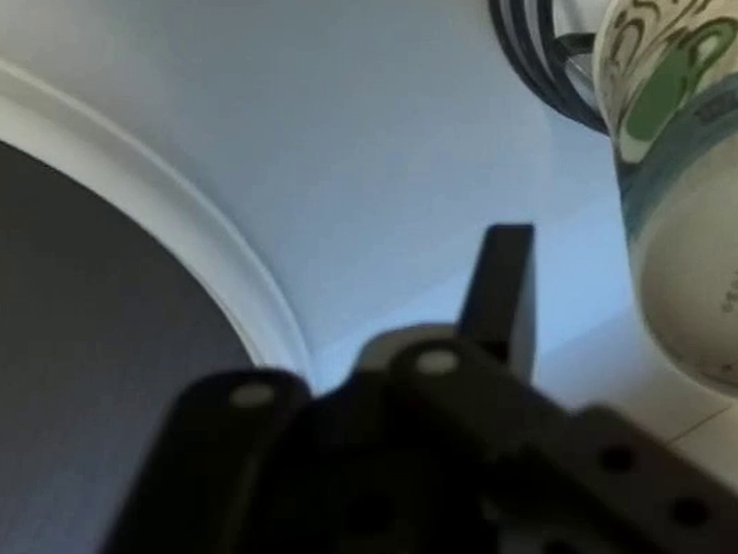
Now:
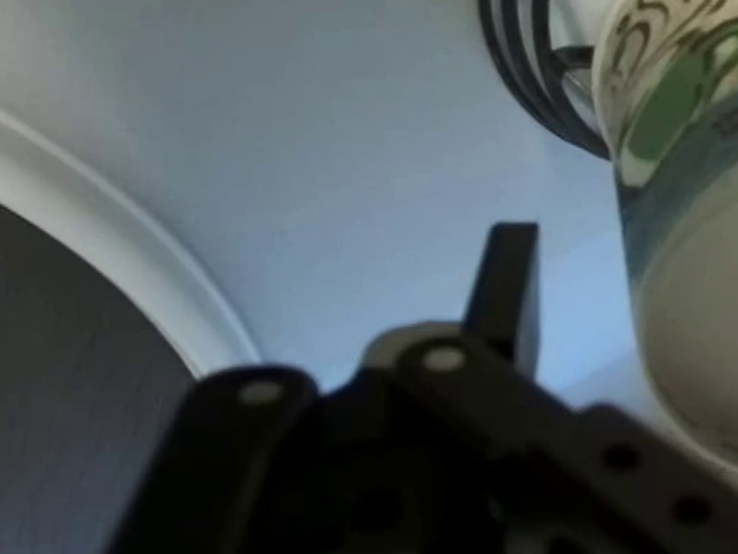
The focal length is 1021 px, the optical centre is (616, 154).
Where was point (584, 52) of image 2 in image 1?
[584, 39]
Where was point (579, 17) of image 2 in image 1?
[580, 7]
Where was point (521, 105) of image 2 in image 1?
[526, 84]
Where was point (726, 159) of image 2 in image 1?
[708, 143]
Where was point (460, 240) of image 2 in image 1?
[471, 206]
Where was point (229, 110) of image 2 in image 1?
[265, 91]
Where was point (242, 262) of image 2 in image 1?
[276, 227]
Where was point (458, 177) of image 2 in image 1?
[469, 150]
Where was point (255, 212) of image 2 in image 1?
[288, 182]
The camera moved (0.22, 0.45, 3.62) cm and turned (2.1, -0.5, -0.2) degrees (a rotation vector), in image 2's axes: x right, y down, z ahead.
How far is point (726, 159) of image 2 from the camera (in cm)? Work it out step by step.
Match in image 1: (708, 143)
Lens distortion: small
Corrected for the turn = (708, 143) rotated by (-2.1, 0.5, 0.2) degrees = (717, 181)
Parallax in y = 181 - 159 = 22 px
Pixels from centre = 181 - 154 = 27 px
Depth = (focal length × move down - pixels from centre × move ahead) / parallax = (1021 × 0.45 - 27 × 3.62) / 22 = (459.45 - 97.74) / 22 = 361.71 / 22 = 16.4 cm
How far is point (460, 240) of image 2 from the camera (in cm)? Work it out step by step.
Match in image 1: (471, 206)
Lens distortion: small
Corrected for the turn = (471, 206) rotated by (-2.1, 0.5, 0.2) degrees = (479, 243)
Parallax in x = 479 - 460 = 19 px
Pixels from centre = 479 - 616 = -137 px
Depth = (focal length × move right - pixels from centre × move ahead) / parallax = (1021 × 0.22 - (-137) × 3.62) / 19 = (224.62 - (-495.94)) / 19 = 720.56 / 19 = 37.9 cm
